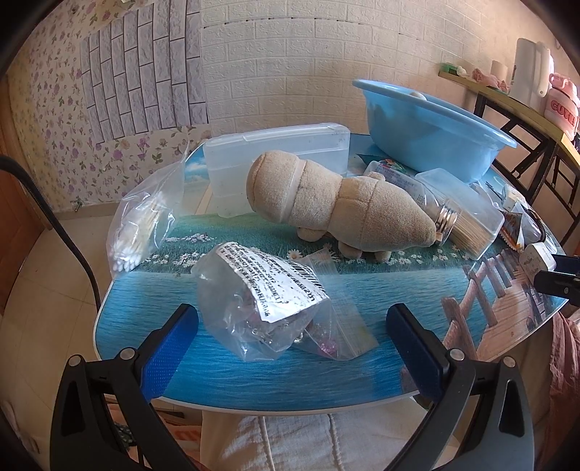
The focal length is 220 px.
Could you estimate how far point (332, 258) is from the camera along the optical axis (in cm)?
14.4

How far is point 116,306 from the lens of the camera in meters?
0.112

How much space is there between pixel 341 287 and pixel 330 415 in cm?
7.8

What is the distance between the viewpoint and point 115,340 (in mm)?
96

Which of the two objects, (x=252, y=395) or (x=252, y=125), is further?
(x=252, y=125)

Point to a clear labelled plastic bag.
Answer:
[265,308]

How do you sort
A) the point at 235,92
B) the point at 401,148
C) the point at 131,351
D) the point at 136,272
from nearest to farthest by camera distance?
the point at 131,351 → the point at 136,272 → the point at 401,148 → the point at 235,92

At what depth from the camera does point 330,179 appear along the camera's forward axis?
0.404 ft

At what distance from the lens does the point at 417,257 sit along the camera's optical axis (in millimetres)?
143

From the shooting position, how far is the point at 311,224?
0.129 m

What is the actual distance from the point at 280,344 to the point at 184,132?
3.025ft

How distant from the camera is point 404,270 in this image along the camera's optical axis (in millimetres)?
136

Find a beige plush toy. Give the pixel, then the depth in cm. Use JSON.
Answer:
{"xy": [337, 208], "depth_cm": 12.1}

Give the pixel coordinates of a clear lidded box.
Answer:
(235, 160)

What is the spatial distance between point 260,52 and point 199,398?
0.848 metres

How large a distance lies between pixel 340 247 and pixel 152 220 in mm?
138

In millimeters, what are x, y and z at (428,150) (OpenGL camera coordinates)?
(152, 102, -199)

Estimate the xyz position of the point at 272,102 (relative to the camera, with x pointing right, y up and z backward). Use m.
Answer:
(-0.070, 0.500, -0.682)

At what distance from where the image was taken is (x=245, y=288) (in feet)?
0.271

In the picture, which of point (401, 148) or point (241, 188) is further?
point (401, 148)
